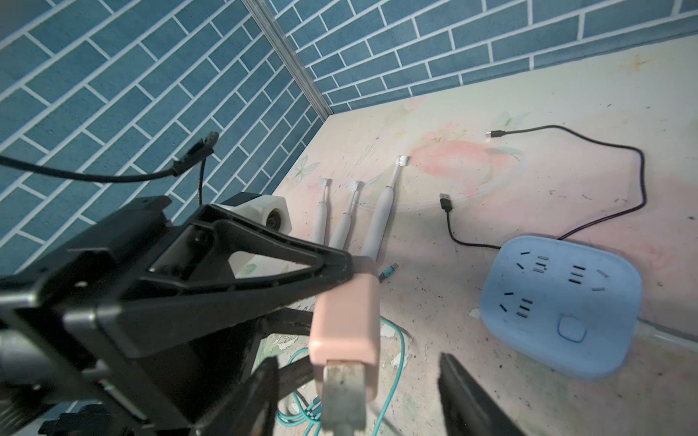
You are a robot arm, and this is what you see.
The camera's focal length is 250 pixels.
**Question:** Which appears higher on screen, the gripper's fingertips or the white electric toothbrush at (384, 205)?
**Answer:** The white electric toothbrush at (384, 205).

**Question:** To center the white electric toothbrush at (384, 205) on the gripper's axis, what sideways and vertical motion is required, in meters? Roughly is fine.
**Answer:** 0.05 meters to the right; 0.06 meters down.

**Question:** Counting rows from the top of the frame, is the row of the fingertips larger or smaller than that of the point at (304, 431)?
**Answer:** Smaller.

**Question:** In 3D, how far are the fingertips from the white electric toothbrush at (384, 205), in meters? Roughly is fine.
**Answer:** Around 0.32 meters.

